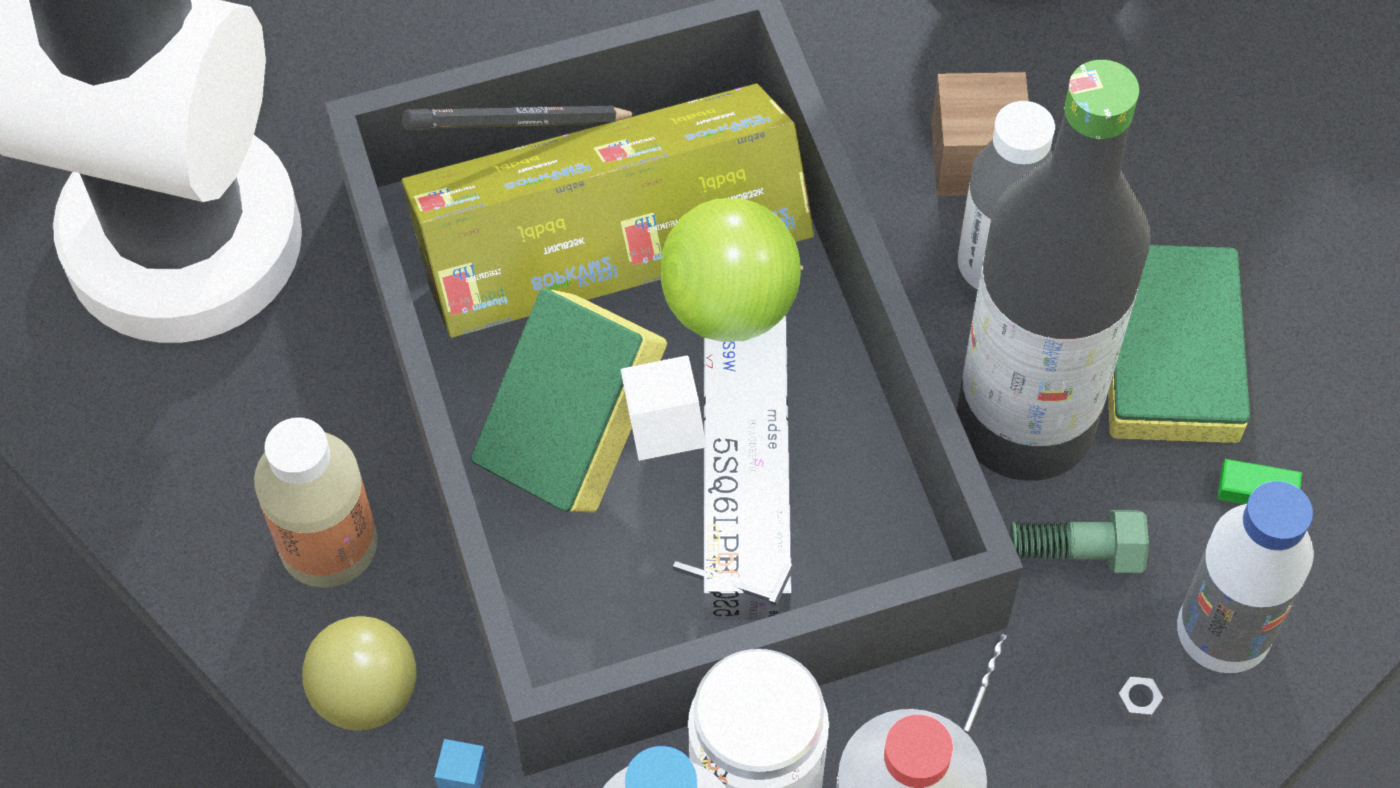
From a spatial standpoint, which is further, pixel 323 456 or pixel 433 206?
pixel 433 206

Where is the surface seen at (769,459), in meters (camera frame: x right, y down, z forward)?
(0.036, 0.034, 1.245)

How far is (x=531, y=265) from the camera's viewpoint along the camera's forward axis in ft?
4.166

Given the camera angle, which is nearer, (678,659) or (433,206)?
(678,659)

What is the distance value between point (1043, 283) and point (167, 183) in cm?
43.8

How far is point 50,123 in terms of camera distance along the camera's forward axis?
1185 mm

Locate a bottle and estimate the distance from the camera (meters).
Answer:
[315,504], 1.182 meters

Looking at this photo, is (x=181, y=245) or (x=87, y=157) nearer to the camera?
(x=87, y=157)

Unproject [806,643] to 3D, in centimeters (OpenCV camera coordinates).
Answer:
(5.2, 12.2, 117.0)

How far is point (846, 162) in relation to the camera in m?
1.291

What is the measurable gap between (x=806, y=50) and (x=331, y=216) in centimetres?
29.7

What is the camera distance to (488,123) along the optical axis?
1.282m

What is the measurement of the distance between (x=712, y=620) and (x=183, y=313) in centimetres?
33.4

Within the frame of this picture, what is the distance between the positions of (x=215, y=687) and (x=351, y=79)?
38.6 centimetres

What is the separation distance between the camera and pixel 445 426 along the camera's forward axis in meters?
1.214

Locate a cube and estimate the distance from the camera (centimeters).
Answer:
[663, 408], 119.5 centimeters

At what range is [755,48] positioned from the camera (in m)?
1.373

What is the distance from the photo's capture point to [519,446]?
1243 mm

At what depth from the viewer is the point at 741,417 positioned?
49.50 inches
